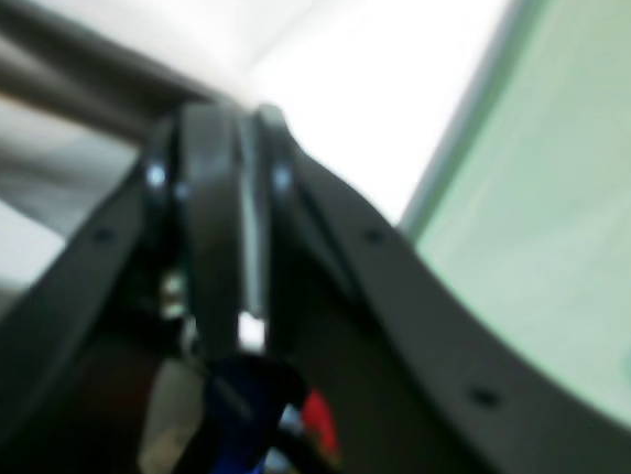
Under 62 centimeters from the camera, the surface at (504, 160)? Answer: Yep
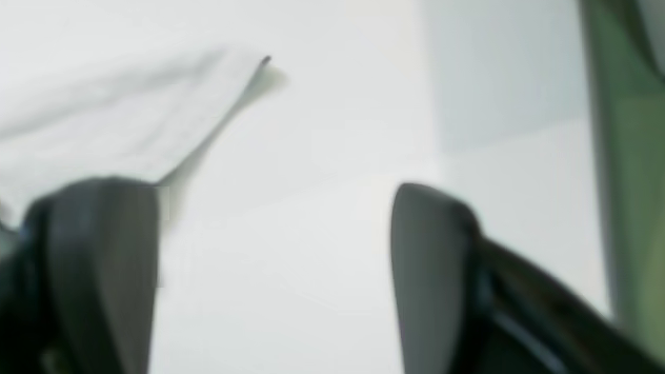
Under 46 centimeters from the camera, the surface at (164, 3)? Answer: Yep
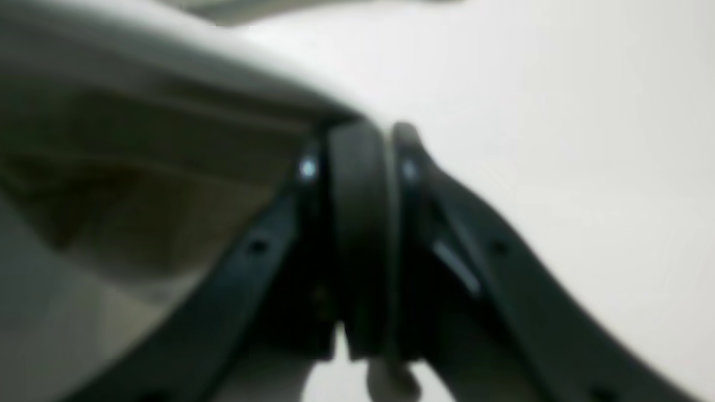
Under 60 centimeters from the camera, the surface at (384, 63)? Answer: Yep
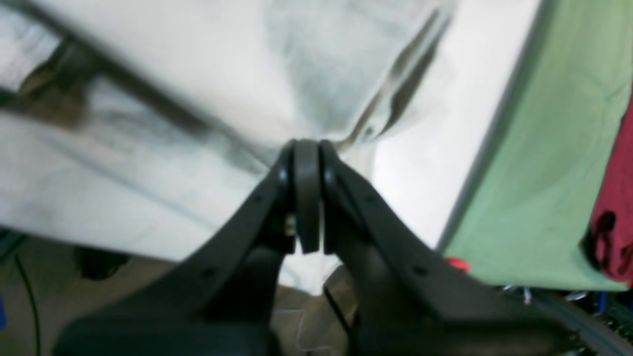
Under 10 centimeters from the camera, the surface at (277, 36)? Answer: Nope
